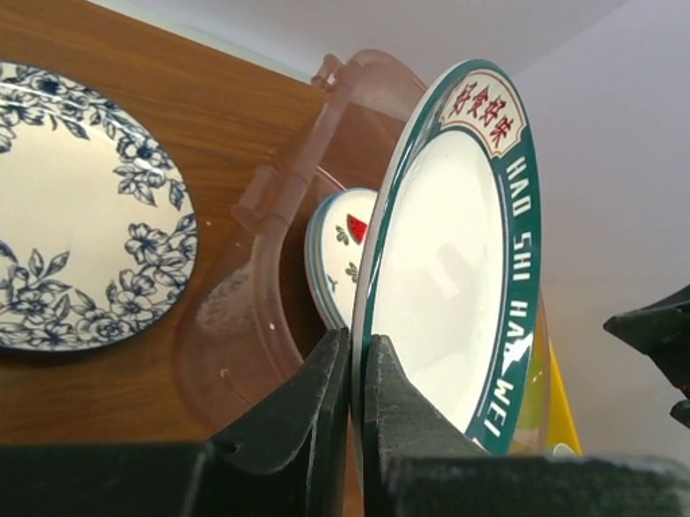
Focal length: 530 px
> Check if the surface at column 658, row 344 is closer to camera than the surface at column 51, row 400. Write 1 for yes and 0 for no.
0
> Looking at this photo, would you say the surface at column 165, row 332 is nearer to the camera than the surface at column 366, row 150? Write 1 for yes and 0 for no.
1
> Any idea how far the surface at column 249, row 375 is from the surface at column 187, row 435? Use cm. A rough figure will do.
7
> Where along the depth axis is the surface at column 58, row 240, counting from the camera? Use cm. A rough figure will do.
38
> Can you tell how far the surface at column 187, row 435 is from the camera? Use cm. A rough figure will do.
40
